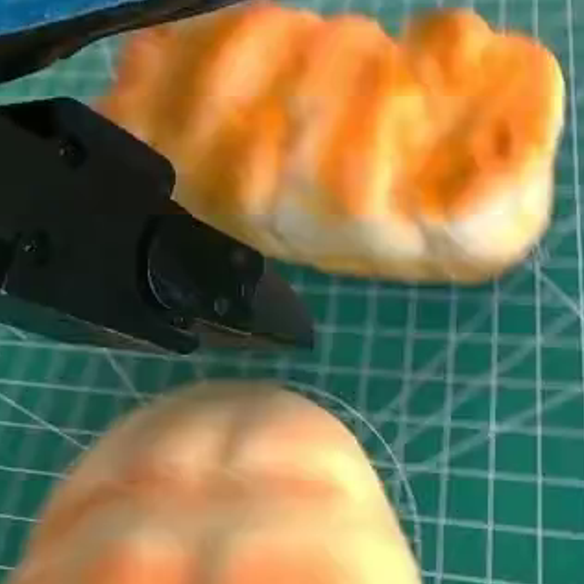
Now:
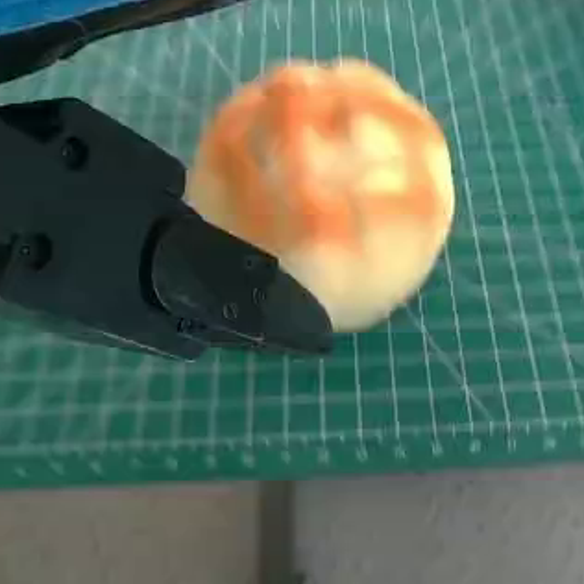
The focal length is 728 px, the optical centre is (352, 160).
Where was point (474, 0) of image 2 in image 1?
[580, 179]
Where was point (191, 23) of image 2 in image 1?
hidden
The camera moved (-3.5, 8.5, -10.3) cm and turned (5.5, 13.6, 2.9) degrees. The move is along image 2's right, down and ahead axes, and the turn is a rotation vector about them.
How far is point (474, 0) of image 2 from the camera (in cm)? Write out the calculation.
Match in image 1: (580, 179)
Lens distortion: small
Corrected for the turn = (580, 179) rotated by (-5.5, -13.6, -2.9) degrees = (403, 240)
Shift in y = 240 - 0 = 240 px
Pixels from centre = 240 - 160 = 80 px
Depth = (focal length * move down - pixels from centre * move ahead) / shift = (728 * 8.5 - 80 * (-10.3)) / 240 = (6188 - (-824)) / 240 = 7012 / 240 = 29.2 cm
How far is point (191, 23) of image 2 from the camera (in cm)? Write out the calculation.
Match in image 1: hidden, so can't triangulate
Depth by eye ≈ 28.4 cm
